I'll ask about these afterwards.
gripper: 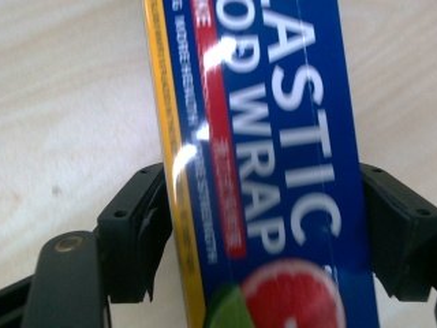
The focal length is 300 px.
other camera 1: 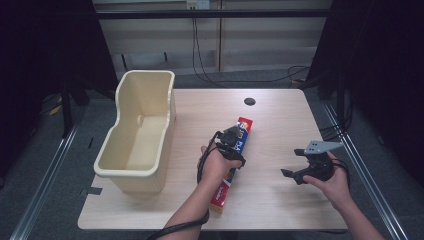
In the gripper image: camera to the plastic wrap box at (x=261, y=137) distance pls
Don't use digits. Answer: seventy millimetres
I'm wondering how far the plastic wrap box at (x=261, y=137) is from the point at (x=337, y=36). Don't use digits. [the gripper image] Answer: thirty-three millimetres
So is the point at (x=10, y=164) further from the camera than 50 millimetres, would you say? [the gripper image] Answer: yes
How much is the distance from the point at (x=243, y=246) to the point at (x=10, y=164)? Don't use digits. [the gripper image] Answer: one hundred two millimetres
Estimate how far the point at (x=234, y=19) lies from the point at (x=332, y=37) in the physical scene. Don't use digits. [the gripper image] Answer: twenty-five millimetres
